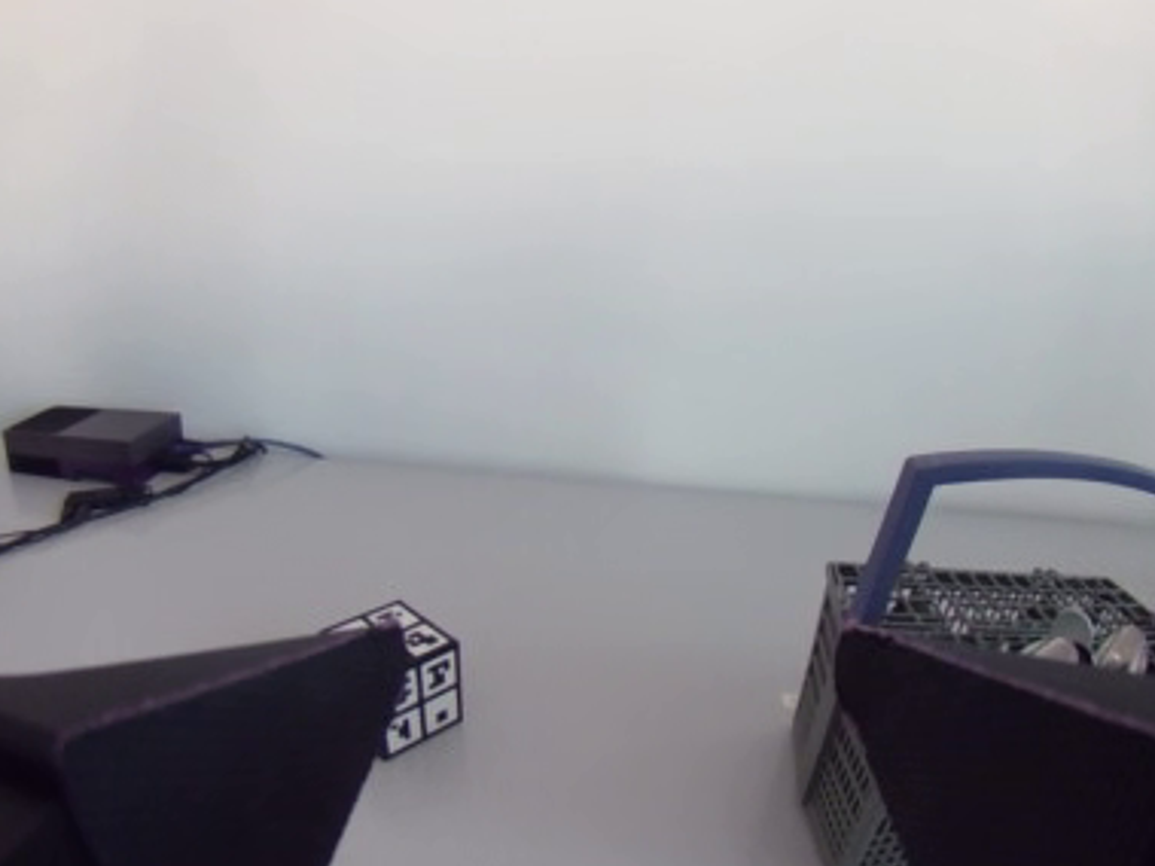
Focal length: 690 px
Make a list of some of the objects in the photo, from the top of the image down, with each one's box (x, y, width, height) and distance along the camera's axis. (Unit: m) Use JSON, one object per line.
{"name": "black box", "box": [3, 406, 180, 79], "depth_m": 0.622}
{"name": "black and white cube", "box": [326, 601, 137, 158], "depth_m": 0.369}
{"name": "metal spoon", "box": [1094, 625, 55, 49], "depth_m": 0.235}

